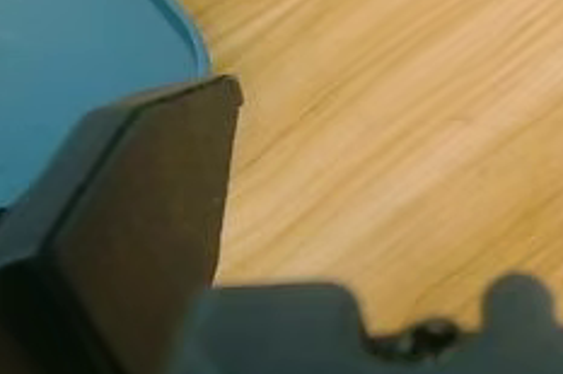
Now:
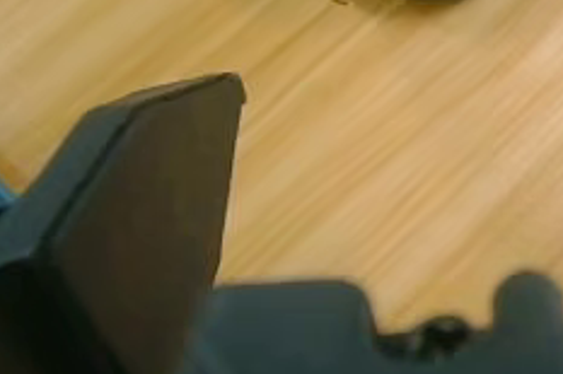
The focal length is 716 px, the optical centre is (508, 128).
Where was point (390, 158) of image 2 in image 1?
out of view
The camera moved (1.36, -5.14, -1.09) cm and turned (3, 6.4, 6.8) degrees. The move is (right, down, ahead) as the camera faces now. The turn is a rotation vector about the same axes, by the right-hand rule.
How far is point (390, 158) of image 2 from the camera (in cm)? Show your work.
Match in image 1: out of view, so can't triangulate
Depth by eye ≈ 28.8 cm
